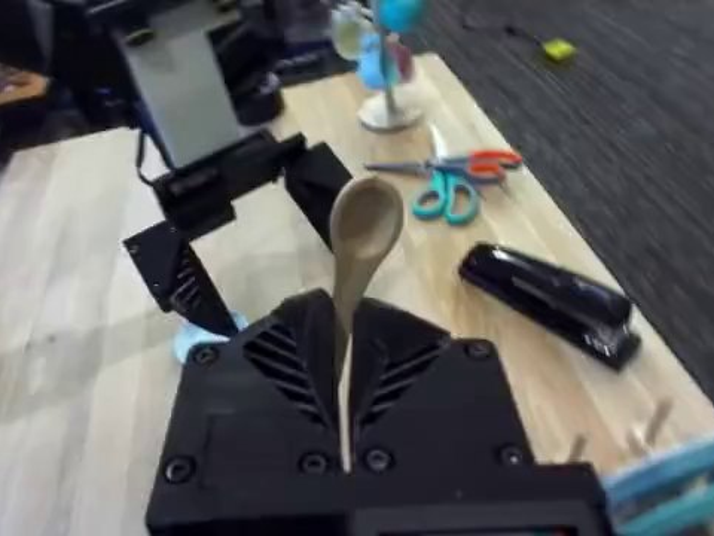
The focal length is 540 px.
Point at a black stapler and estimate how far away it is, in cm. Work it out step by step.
Position in the image: (580, 310)
Opposite edges: (475, 246), (638, 344)
Size in the image = √((638 - 475)² + (344 - 246)²) = 190 px
Actual size ≈ 17.3 cm
Depth = focal length × actual size / size in the image = 540 × 17.3 / 190 = 49.2 cm
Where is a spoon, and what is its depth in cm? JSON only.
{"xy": [366, 225], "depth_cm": 20.1}
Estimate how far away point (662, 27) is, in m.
2.71
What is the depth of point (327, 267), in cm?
63.3
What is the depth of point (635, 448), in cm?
42.9
